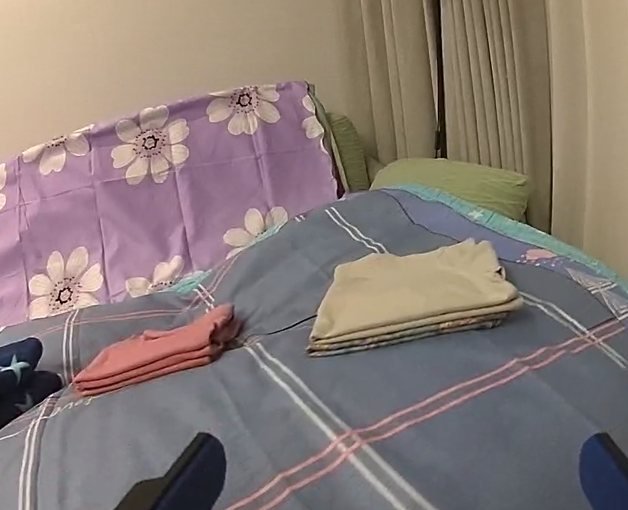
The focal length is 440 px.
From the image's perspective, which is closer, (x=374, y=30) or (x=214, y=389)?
(x=214, y=389)

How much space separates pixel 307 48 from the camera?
1.56 metres

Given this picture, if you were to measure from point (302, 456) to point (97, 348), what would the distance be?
1.899 ft

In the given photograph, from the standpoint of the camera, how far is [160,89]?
4.410 feet

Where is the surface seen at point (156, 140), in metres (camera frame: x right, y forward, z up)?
(-0.484, 1.232, 0.349)

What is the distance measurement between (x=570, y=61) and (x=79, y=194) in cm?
131.6

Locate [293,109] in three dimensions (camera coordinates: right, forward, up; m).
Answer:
(-0.081, 1.378, 0.476)

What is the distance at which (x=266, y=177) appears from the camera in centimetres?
129.4

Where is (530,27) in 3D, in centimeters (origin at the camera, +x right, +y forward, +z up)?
(49.0, 87.0, 58.1)

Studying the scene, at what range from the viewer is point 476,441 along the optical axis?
28.3 centimetres

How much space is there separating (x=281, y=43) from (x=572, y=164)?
1125mm

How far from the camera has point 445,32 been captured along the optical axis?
44.14 inches

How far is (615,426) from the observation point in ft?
0.91

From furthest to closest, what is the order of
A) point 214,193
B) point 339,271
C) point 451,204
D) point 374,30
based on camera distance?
point 374,30 → point 214,193 → point 451,204 → point 339,271

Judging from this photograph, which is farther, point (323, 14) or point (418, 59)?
point (323, 14)

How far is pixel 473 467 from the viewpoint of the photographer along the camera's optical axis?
26.2cm

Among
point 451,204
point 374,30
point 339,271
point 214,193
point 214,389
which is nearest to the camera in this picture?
point 214,389

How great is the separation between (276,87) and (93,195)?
66.8cm

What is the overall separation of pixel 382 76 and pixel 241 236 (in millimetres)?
760

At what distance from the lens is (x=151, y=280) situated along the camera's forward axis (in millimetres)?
1094

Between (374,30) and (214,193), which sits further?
(374,30)

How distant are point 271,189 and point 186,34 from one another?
678mm

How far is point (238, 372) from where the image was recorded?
1.413 ft
